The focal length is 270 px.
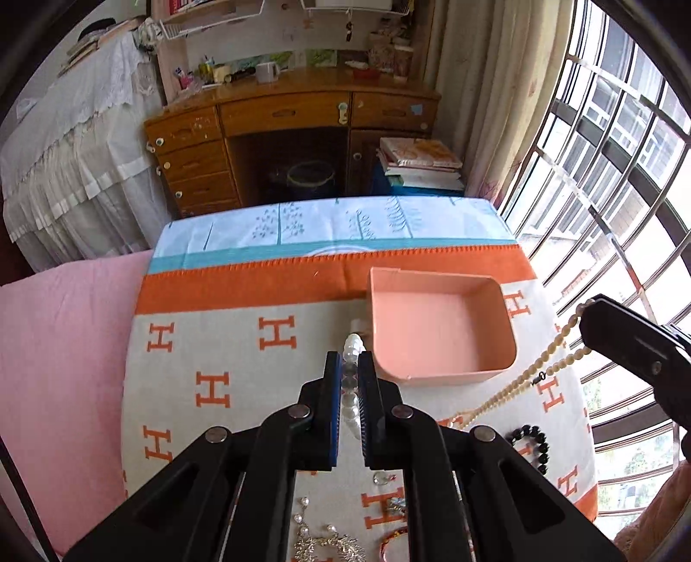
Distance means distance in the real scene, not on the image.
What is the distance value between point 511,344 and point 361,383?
258mm

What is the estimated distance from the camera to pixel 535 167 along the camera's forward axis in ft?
2.299

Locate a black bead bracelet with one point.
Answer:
[534, 445]

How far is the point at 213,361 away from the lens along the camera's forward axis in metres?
0.293

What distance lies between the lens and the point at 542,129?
56.3 cm

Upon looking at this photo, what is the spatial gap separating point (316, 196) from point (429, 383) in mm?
1101

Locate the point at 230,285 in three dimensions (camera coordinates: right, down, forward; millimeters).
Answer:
(-160, -12, 353)

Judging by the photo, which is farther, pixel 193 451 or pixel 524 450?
pixel 524 450

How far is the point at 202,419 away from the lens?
254mm

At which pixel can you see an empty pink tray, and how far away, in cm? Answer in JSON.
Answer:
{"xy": [436, 329], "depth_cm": 32.3}

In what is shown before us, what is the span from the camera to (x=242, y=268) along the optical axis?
1.212ft

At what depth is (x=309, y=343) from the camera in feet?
1.028

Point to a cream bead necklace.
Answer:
[531,376]

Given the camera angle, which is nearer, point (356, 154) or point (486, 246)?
point (486, 246)

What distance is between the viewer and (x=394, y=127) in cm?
88.3

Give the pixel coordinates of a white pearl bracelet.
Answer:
(352, 346)

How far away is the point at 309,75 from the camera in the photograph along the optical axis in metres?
0.872

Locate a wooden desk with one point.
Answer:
[294, 130]

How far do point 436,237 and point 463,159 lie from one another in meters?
0.606

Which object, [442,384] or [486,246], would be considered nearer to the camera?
[442,384]

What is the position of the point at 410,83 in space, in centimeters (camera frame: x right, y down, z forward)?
(28.3, -89.3, 84.3)

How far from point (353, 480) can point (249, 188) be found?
125.7 cm
